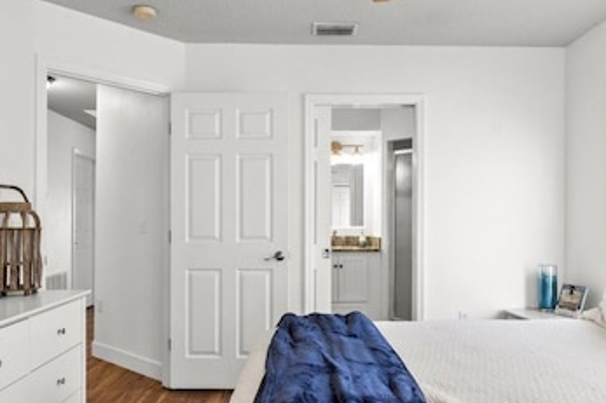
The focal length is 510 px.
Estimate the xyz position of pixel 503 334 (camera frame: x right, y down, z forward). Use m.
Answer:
(0.87, 0.58, 2.14)

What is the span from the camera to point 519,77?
400 cm

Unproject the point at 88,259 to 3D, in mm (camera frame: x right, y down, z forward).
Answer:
(-2958, 821, 7153)

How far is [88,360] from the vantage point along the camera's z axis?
15.0 feet

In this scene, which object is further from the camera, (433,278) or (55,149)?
(55,149)

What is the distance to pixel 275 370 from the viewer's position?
1400 millimetres

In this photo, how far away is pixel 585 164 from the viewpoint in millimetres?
3667

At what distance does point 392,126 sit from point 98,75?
10.8 feet

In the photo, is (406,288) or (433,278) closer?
(433,278)

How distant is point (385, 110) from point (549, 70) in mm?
2104

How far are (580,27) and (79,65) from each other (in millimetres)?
3395

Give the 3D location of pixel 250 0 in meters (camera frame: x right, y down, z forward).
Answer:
(-0.31, -1.22, 3.27)

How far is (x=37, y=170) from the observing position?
317 centimetres

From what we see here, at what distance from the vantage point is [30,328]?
85.7 inches

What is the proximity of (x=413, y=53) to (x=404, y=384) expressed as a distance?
10.7 feet

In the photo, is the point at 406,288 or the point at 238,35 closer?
the point at 238,35

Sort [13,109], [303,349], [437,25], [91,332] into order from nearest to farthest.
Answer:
1. [303,349]
2. [13,109]
3. [437,25]
4. [91,332]

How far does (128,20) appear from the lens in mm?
3585

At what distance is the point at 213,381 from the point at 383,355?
2489 millimetres

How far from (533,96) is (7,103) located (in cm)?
360

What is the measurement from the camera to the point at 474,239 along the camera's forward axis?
3924mm

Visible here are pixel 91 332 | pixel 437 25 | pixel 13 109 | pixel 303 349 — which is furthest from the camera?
pixel 91 332

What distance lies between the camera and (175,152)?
384cm
